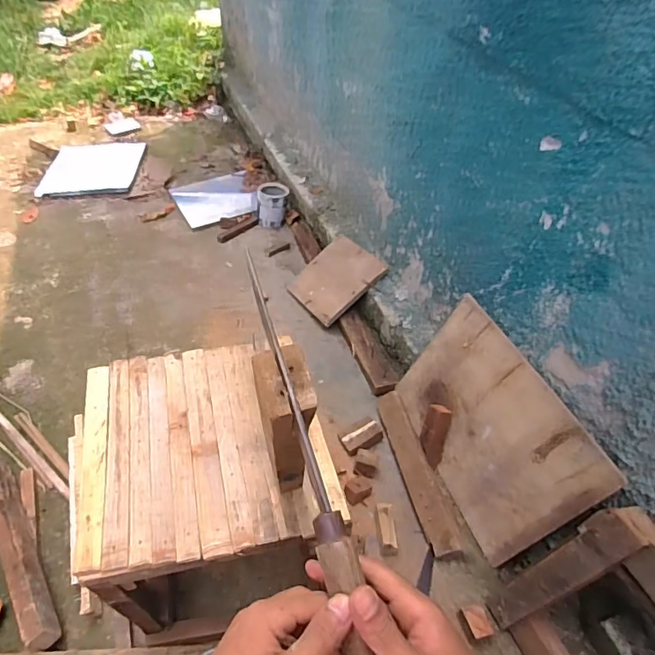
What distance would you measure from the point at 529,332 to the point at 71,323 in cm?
134.9

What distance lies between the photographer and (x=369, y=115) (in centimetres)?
142.6

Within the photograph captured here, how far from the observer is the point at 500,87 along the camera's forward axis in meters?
0.949

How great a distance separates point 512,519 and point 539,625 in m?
0.204

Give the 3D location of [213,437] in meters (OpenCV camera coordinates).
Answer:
(-0.182, 0.178, 0.713)

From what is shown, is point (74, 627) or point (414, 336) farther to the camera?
point (414, 336)

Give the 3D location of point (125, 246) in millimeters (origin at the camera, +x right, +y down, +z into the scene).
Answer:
(-781, -294, 1810)

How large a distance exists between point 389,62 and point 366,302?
1.983 ft

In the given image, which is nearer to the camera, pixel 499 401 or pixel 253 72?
pixel 499 401

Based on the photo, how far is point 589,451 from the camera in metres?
0.880

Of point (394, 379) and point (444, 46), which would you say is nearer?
point (444, 46)

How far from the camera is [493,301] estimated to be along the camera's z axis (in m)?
1.083

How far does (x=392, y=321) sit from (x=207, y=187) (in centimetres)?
116.8

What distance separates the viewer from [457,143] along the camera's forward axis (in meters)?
1.103

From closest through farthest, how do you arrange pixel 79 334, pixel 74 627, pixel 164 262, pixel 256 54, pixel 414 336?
pixel 74 627 → pixel 414 336 → pixel 79 334 → pixel 164 262 → pixel 256 54

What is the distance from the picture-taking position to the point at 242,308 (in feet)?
5.127

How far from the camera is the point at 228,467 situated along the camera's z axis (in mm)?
671

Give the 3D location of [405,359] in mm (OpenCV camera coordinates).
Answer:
(211, 103, 1328)

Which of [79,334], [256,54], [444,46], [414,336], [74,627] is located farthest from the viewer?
[256,54]

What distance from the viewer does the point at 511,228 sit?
0.993m

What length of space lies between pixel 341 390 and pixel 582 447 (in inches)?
26.02

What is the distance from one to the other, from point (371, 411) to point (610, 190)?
70.7cm

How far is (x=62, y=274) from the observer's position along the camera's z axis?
167.3 centimetres
